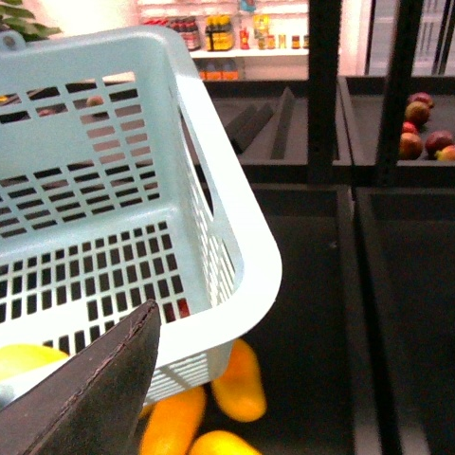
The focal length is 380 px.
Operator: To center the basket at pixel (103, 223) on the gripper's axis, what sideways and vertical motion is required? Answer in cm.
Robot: 21.0 centimetres to the left / 13.2 centimetres down
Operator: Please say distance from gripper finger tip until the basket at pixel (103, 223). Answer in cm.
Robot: about 38.3 centimetres
